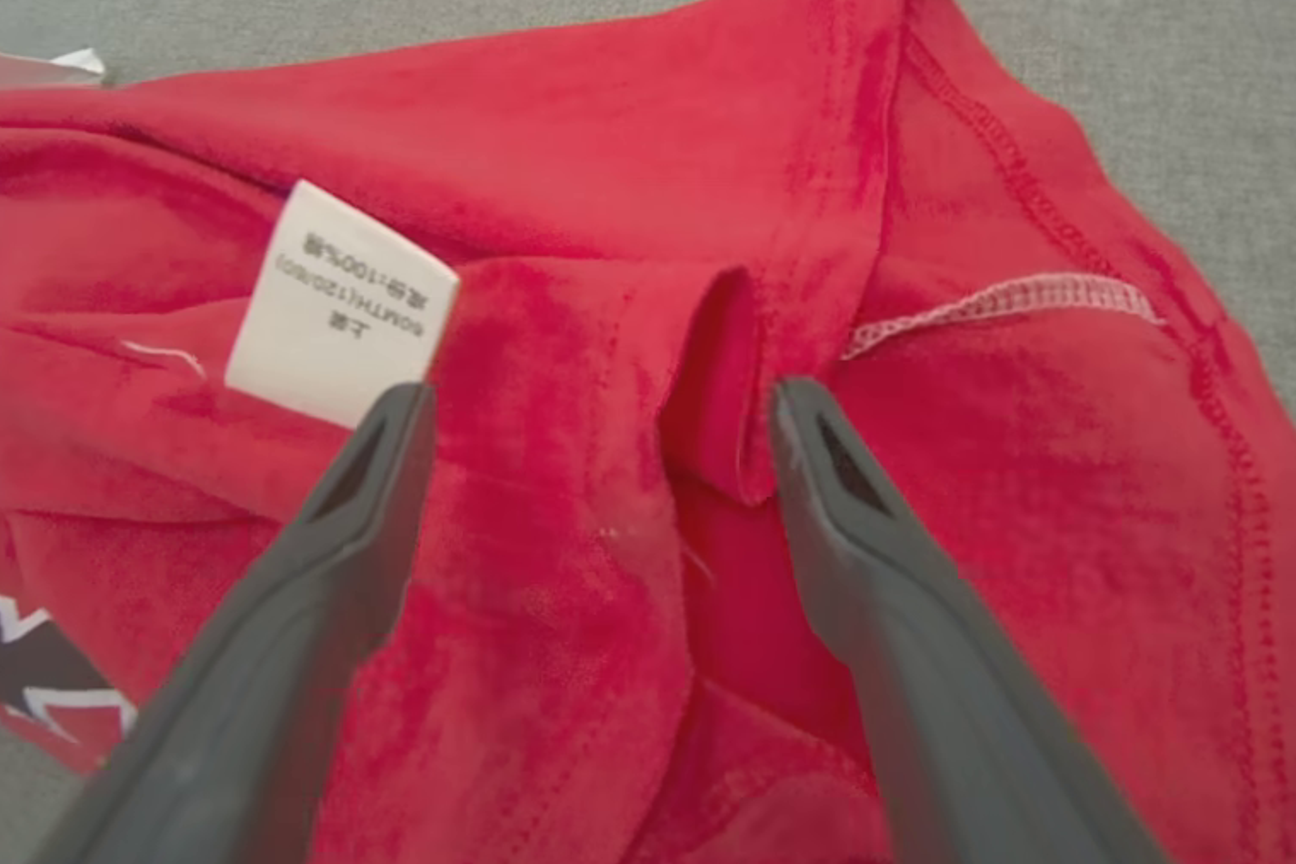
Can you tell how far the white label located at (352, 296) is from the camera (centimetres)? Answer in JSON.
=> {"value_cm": 11.3}
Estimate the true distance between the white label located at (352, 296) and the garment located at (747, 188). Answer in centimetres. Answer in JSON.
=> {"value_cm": 8.7}
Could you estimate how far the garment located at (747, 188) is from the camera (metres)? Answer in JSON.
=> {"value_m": 0.168}
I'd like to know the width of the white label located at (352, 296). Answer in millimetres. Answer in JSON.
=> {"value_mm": 26}
